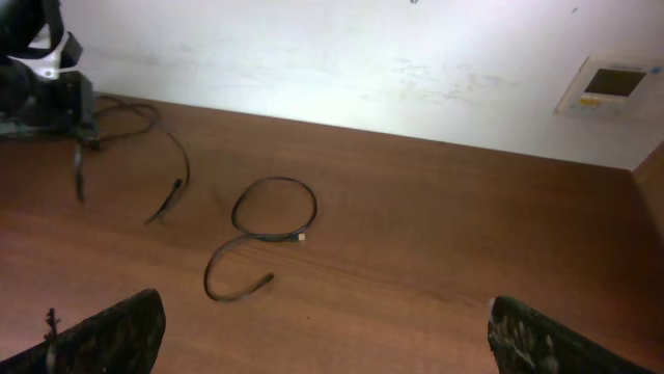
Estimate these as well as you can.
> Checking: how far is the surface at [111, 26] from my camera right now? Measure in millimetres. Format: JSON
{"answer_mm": 826}
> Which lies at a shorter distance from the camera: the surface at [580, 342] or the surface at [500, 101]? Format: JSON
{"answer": "surface at [580, 342]"}
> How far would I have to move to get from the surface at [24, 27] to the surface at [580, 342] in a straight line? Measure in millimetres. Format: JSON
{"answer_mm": 433}
